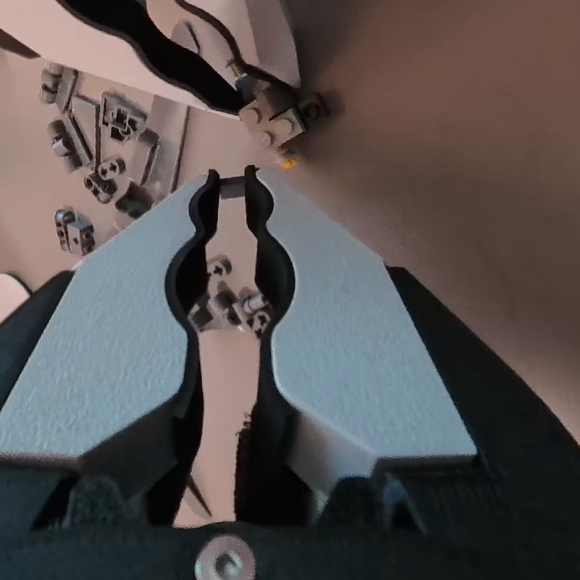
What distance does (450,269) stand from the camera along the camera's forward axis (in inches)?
6.09

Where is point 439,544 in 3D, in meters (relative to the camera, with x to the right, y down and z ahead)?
(0.015, 0.025, 0.058)

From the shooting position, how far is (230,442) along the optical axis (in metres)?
0.255

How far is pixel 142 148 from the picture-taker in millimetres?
186

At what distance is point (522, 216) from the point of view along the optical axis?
0.138 meters

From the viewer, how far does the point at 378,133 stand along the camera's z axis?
146mm

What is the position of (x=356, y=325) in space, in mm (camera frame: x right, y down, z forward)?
(10, 5, 86)

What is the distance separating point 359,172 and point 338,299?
76 millimetres

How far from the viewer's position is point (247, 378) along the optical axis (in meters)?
0.227

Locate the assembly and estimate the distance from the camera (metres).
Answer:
(280, 114), 0.145 metres

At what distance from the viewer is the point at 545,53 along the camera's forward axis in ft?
0.386

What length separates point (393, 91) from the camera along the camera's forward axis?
0.138 metres
